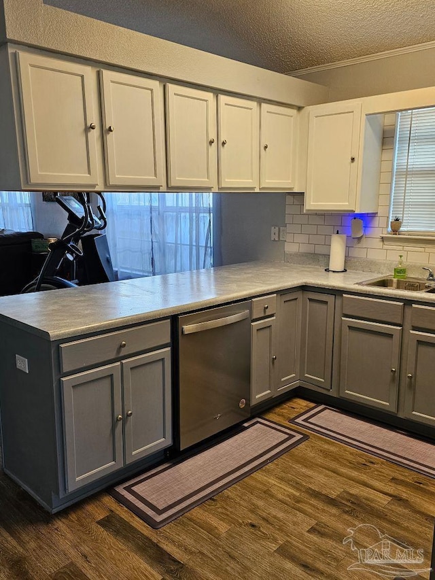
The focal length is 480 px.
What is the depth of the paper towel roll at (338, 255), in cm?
346.1
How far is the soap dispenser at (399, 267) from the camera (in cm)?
323.8
